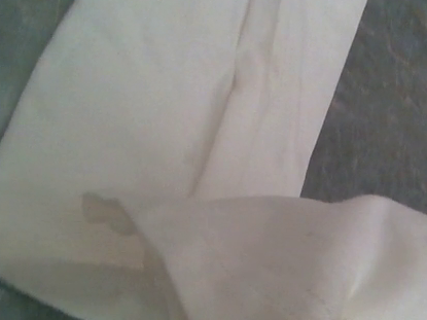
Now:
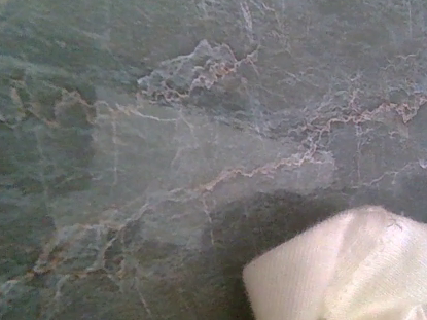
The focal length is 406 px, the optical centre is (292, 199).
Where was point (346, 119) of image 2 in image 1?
out of view
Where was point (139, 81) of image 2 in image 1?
out of view
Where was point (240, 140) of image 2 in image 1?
out of view
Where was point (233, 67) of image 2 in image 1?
out of view
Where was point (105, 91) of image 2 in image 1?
out of view
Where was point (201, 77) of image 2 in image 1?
out of view
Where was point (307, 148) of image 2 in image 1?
out of view
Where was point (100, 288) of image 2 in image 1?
out of view
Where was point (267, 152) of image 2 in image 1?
out of view
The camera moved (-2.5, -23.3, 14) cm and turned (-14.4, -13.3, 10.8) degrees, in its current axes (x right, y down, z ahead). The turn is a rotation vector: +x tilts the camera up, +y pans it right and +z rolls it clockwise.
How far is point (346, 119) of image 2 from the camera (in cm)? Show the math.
Match in image 1: out of view, so can't triangulate
Depth: about 10.2 cm
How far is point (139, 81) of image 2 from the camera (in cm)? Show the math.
Match in image 1: out of view, so can't triangulate
Depth: about 7.3 cm
